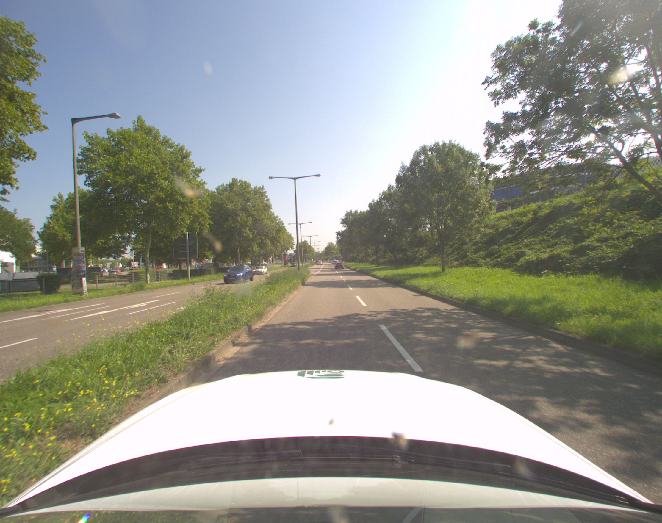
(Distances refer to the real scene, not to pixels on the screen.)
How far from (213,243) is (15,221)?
20.6m

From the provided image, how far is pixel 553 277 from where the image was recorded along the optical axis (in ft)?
41.2

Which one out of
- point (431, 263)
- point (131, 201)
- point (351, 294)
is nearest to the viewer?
point (351, 294)

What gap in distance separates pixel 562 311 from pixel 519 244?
48.9ft

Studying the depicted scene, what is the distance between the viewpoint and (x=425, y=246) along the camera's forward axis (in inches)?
1621

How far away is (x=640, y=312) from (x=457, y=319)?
3514mm

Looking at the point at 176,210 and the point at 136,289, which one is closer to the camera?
the point at 136,289

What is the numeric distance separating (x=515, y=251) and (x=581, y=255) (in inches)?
212

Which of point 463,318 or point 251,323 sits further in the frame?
point 463,318

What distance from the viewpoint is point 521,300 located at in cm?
775

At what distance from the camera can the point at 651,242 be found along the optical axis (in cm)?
1064

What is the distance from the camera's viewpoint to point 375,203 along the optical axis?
36.1 m

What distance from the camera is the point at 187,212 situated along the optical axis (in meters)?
21.2

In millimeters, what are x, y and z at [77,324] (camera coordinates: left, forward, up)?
(7153, 7754, -1745)

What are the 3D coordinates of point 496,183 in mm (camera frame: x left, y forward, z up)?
(-5469, 9936, 2579)

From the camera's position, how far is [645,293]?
7.99m

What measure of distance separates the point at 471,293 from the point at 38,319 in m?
14.7

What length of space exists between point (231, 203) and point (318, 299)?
3558cm

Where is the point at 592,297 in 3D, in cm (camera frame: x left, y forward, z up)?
(-721, 841, -100)

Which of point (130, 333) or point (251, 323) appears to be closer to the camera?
point (130, 333)

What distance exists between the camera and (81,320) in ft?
28.3

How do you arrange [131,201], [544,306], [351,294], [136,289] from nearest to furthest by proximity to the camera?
1. [544,306]
2. [351,294]
3. [136,289]
4. [131,201]

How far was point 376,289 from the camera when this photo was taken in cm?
1592
